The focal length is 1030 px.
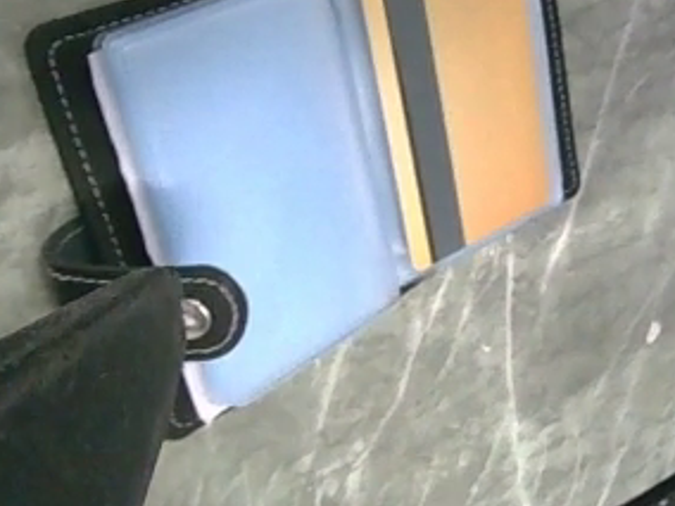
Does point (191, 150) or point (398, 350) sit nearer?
point (191, 150)

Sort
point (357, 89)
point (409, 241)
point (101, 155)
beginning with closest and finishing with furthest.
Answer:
point (101, 155), point (357, 89), point (409, 241)

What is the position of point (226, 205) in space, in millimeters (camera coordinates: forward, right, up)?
(249, -25, 12)

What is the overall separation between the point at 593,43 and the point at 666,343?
0.464 ft

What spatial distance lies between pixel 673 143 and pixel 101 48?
0.243 m

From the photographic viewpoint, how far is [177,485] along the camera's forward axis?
27.2 centimetres

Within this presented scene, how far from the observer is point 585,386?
381 millimetres

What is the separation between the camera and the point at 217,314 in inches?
8.52

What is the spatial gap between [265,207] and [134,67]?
0.158ft

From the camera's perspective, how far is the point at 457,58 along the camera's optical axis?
10.98 inches

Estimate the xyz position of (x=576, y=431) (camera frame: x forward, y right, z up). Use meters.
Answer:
(0.385, 0.091, -0.067)

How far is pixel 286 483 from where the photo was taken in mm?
295

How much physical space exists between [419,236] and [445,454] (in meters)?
0.086

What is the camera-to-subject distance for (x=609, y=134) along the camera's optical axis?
357 mm

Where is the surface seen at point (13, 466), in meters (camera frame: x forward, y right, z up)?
(0.109, -0.031, -0.021)

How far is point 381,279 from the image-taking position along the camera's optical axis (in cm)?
28.5

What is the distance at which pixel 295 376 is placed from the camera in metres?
0.289

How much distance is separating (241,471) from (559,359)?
0.443ft

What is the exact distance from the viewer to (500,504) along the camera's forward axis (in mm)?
363

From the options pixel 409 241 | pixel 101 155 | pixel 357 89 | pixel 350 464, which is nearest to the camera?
pixel 101 155

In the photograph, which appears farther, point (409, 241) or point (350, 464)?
point (350, 464)
